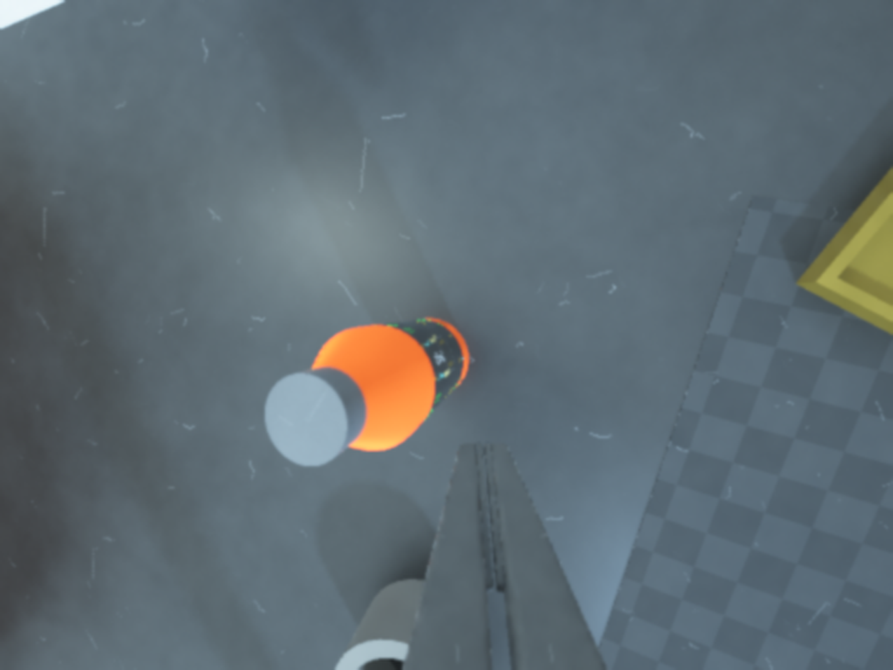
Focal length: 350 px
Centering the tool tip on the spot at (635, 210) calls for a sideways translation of 0.097 meters to the right.
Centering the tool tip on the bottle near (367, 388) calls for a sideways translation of 0.040 meters to the left.
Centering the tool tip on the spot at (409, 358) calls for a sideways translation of 0.027 meters to the left.
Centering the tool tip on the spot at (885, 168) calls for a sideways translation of 0.205 meters to the right.
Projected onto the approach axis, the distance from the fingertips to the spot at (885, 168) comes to 0.121 meters.
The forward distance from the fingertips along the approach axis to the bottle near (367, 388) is 0.018 meters.
